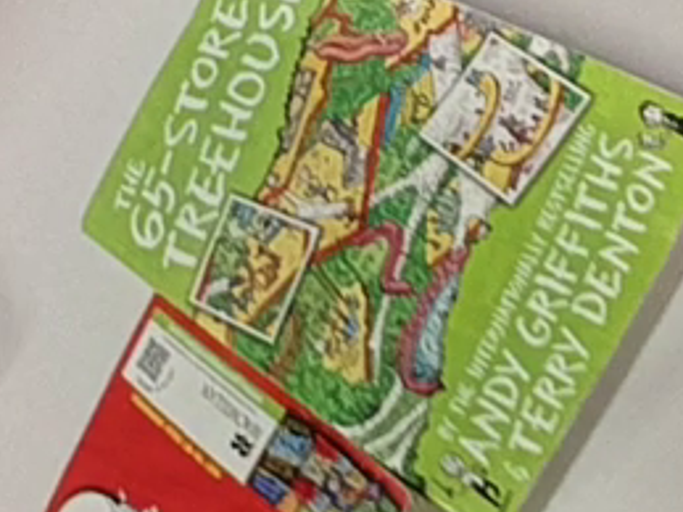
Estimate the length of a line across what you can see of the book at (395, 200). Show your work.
Real size: about 13.0 cm
Opposite edges: (287, 390), (499, 19)
Size in pixels = sqrt((499 - 287)^2 + (390 - 19)^2) = 427 px
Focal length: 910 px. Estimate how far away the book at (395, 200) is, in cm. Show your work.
Depth = focal length * real size / size in pixels = 910 * 13.0 / 427 = 27.7 cm
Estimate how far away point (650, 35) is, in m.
0.276
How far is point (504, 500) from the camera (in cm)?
24.3
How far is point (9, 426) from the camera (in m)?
0.354
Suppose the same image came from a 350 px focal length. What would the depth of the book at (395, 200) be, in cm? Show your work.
Depth = focal length * real size / size in pixels = 350 * 13.0 / 427 = 10.7 cm
